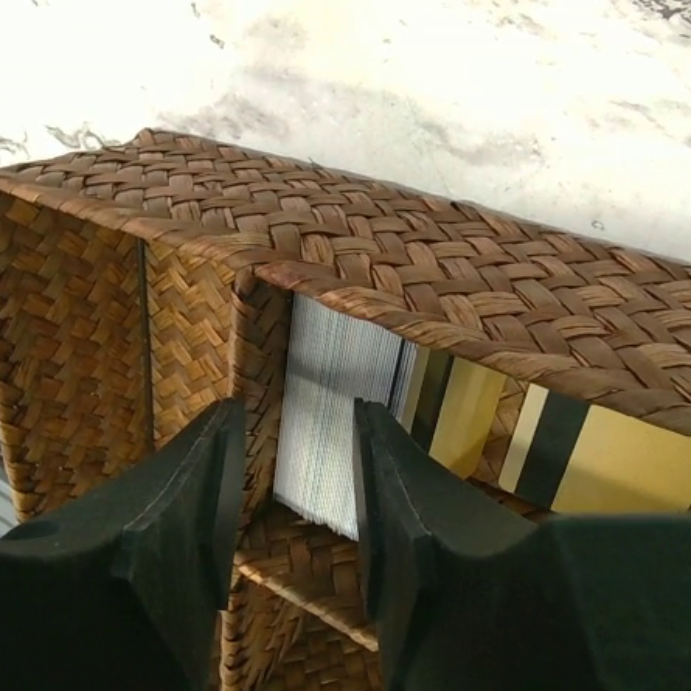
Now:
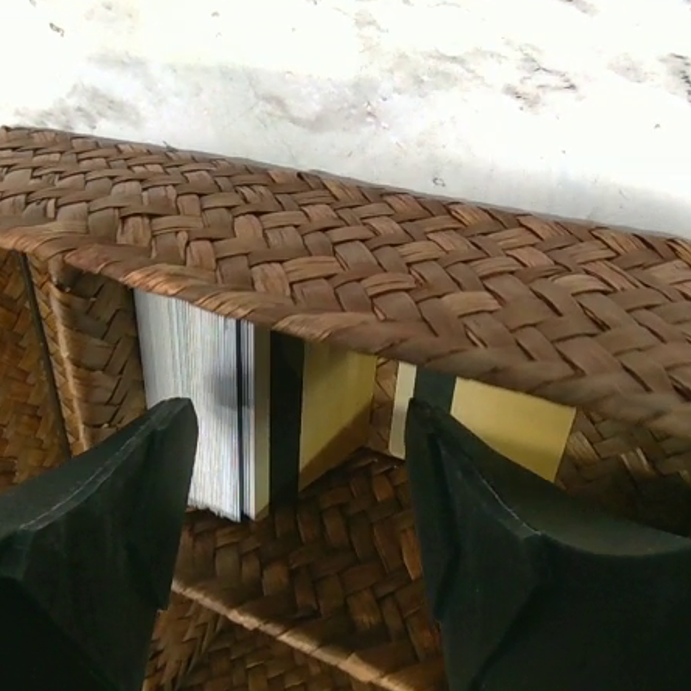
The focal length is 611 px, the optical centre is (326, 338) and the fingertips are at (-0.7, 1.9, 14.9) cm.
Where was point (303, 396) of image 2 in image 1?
[437, 425]
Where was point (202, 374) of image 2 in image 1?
[350, 393]
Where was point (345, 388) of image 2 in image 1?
[460, 421]
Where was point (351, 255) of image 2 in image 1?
[533, 294]
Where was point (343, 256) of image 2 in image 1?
[526, 295]
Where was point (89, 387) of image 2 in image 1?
[245, 396]
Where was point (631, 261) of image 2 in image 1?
out of view
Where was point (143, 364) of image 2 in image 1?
[287, 376]
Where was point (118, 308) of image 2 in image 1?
[277, 320]
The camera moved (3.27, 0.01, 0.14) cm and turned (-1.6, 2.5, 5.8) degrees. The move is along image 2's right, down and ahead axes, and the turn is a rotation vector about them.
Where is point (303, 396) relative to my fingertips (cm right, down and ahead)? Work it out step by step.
Match in image 1: (437, 425)
Lens distortion: small
Corrected for the turn = (437, 425) rotated by (1.6, -2.5, -5.8) degrees = (417, 397)
Disparity in x = 417 − 303 = 114 px
Pixels from centre = 417 − 326 = 91 px
Depth = (focal length × move right − pixels from centre × move ahead) / disparity = (611 × 3.27 − 91 × 0.14) / 114 = (1997.97 − 12.74) / 114 = 1985.23 / 114 = 17.4 cm
Right of the camera = (x − centre x) × depth / focal length = (303 − 326) × 17.4 / 611 = -0.7 cm
Down from the camera = (y − centre y) × depth / focal length = (396 − 338) × 17.4 / 611 = 1.7 cm
From the fingertips = (right, down, depth) − fingertips = (-0.7, 1.7, 17.4) − (-0.7, 1.9, 14.9) = (0.0, -0.2, 2.5) cm
Would closing now pinch that exact spot? no
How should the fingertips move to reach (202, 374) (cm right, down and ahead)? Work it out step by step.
Match in image 1: (350, 393)
Lens distortion: small
Corrected for the turn = (350, 393) rotated by (1.6, -2.5, -5.8) degrees = (328, 374)
Disparity in x = 328 − 202 = 126 px
Pixels from centre = 328 − 326 = 2 px
Depth = (focal length × move right − pixels from centre × move ahead) / disparity = (611 × 3.27 − 2 × 0.14) / 126 = (1997.97 − 0.28) / 126 = 1997.69 / 126 = 15.9 cm
Right of the camera = (x − centre x) × depth / focal length = (202 − 326) × 15.9 / 611 = -3.2 cm
Down from the camera = (y − centre y) × depth / focal length = (374 − 338) × 15.9 / 611 = 0.9 cm
From the fingertips = (right, down, depth) − fingertips = (-3.2, 0.9, 15.9) − (-0.7, 1.9, 14.9) = (-2.5, -1.0, 1.0) cm
Would closing now pinch that exact spot? maybe
